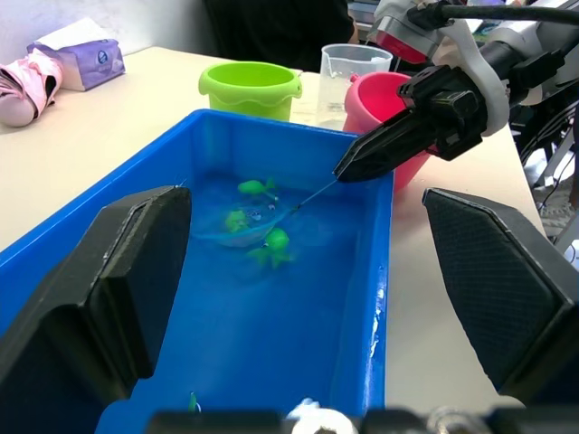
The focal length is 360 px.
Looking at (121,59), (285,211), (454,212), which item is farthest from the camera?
(121,59)

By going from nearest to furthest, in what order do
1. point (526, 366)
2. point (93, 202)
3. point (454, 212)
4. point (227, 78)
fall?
point (526, 366), point (454, 212), point (93, 202), point (227, 78)

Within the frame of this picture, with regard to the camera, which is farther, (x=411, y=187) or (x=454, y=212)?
(x=411, y=187)

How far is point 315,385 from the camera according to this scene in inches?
7.35

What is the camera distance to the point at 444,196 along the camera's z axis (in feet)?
0.291

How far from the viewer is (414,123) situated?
226 mm

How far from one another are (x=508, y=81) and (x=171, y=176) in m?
0.255

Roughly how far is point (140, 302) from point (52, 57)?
2.134 feet

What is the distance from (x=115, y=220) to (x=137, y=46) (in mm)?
865

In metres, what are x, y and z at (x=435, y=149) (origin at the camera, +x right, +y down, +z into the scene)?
(0.101, -0.044, 0.239)

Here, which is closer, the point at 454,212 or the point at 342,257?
the point at 454,212

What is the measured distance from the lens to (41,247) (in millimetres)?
181

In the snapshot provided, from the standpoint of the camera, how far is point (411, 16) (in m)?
0.211

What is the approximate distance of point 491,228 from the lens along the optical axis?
68 millimetres

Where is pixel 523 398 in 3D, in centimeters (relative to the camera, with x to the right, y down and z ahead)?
(4.3, 3.3, 6.3)

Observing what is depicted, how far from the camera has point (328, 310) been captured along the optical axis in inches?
8.93

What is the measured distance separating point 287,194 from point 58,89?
1.636ft

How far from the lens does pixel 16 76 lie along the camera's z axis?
17.05 inches

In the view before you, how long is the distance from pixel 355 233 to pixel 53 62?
54.7cm

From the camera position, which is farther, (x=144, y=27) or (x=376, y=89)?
(x=144, y=27)

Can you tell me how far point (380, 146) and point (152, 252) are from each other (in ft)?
0.603

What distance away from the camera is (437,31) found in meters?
0.214

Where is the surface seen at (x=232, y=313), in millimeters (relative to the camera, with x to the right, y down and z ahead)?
(-34, 63, 224)
